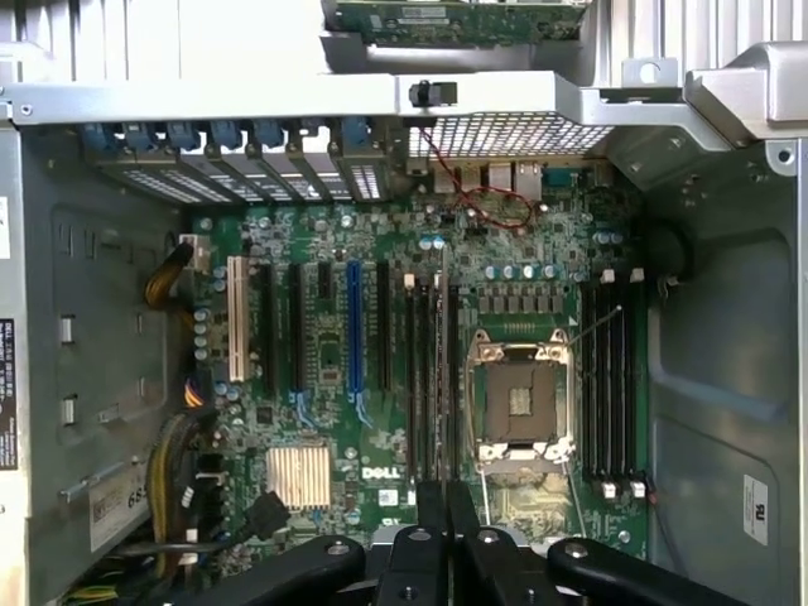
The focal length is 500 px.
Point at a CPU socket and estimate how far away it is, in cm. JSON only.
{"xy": [518, 381], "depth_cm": 35.5}
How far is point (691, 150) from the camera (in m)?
0.23
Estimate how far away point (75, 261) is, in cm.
23.9
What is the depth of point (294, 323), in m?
0.35
